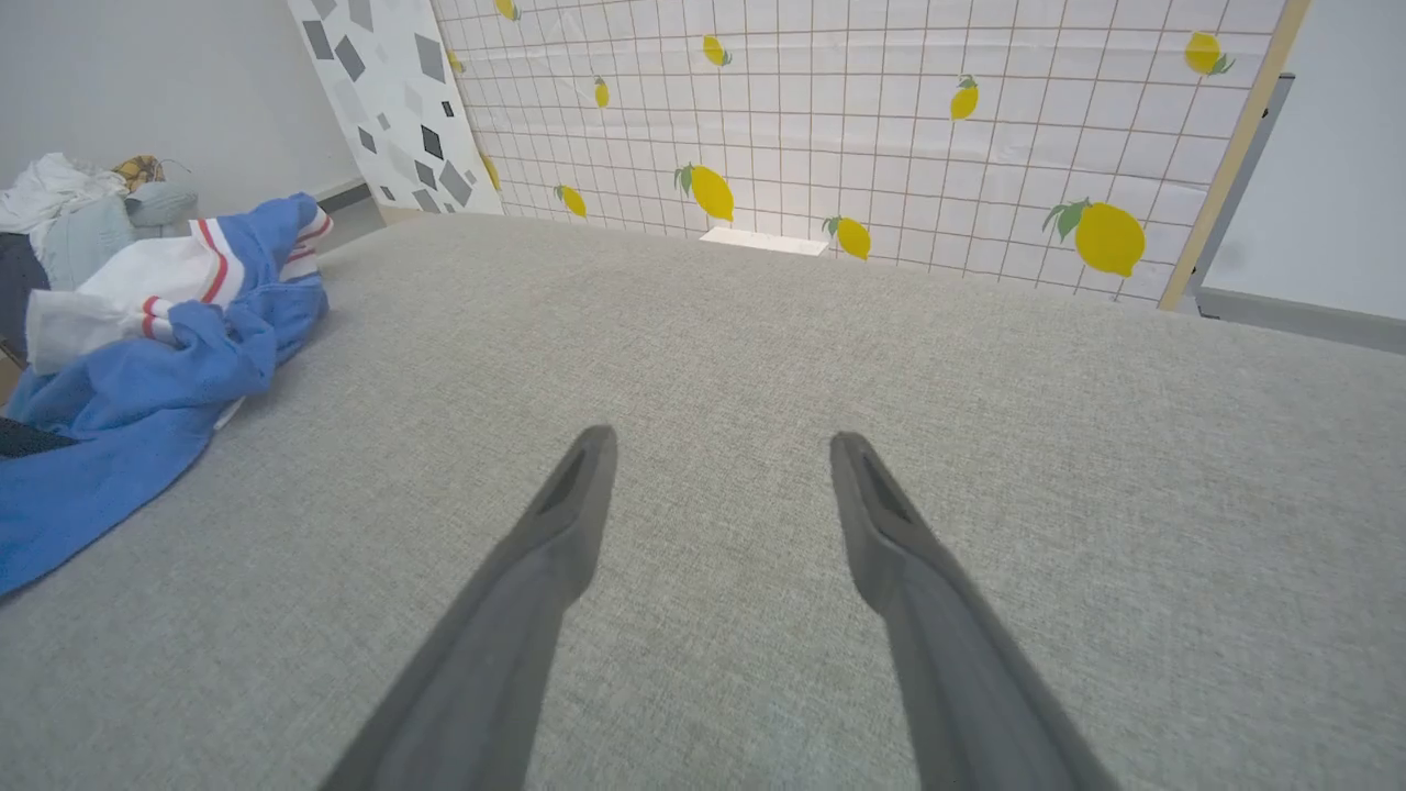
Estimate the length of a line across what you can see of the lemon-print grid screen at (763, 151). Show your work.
Real size ≈ 114.2 cm
Edges: (482, 151), (1228, 151)
Size in the image = 1228 − 482 = 746 px
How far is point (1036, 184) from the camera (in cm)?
62.4
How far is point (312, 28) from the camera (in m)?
1.110
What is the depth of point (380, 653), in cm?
15.3
